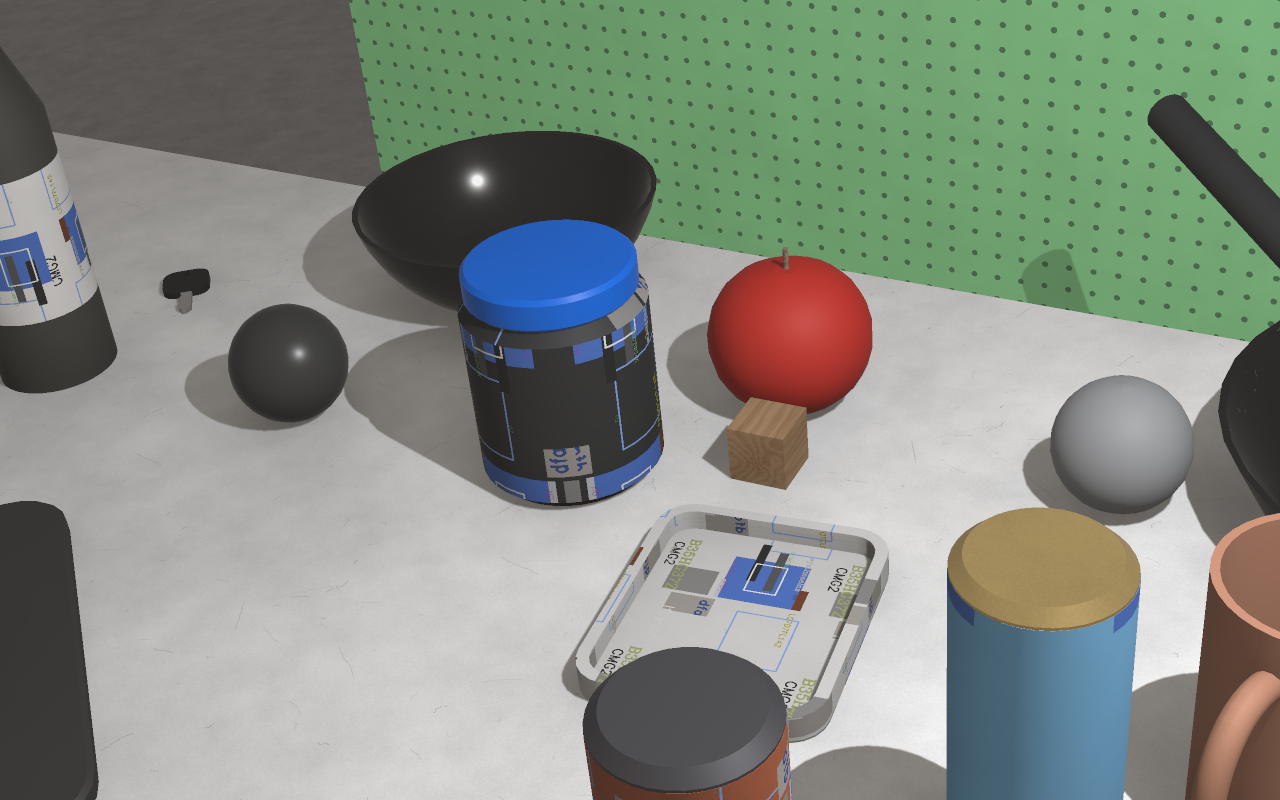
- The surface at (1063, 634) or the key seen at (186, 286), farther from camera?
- the key seen at (186, 286)
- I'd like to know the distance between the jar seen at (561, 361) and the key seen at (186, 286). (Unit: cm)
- 34 centimeters
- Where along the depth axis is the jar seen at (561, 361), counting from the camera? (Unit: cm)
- 70 centimeters
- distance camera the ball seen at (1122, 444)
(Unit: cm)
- 67 centimeters
